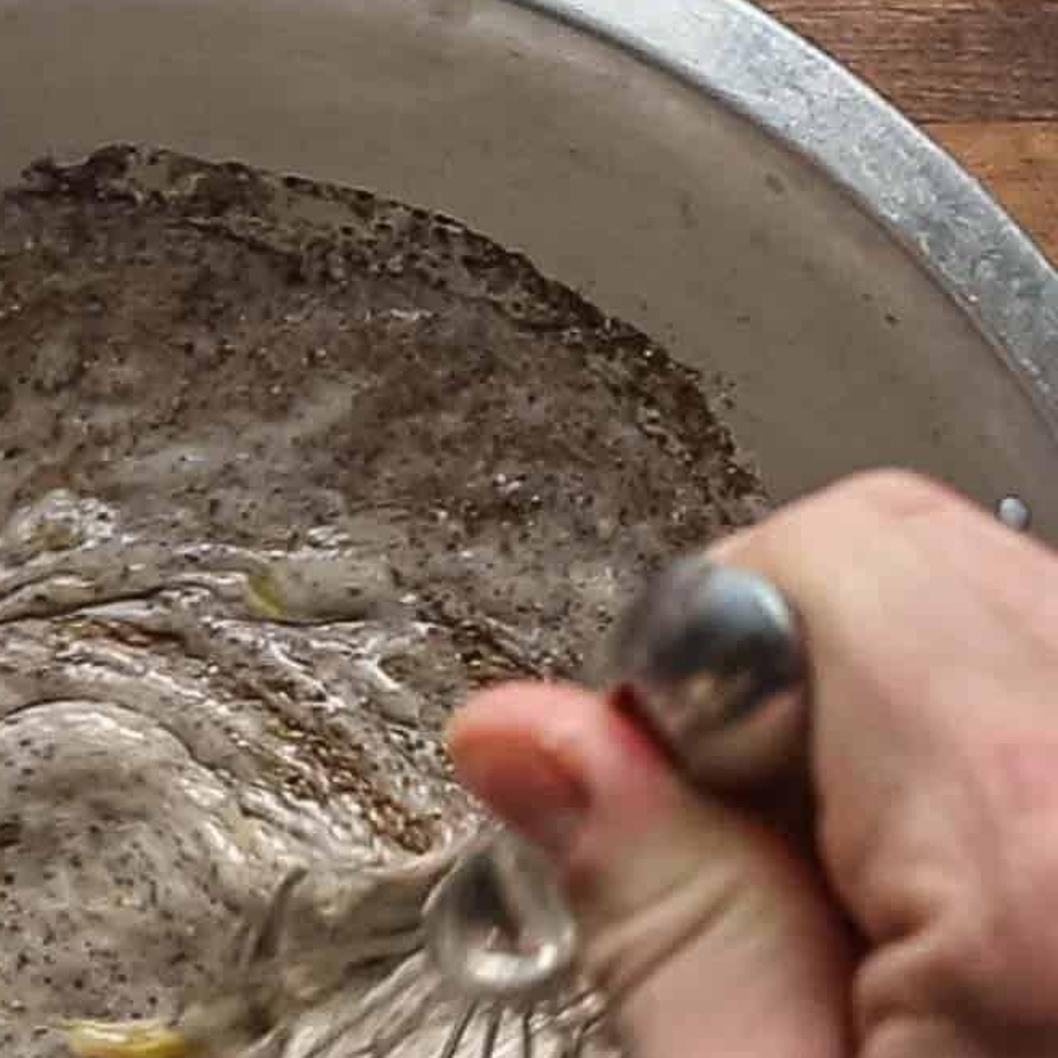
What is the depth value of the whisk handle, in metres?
0.409
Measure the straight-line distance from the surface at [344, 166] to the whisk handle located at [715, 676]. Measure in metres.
0.220
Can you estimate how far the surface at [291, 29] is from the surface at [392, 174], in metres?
0.039
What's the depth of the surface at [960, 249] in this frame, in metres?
0.548
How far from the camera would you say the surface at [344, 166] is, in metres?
0.611
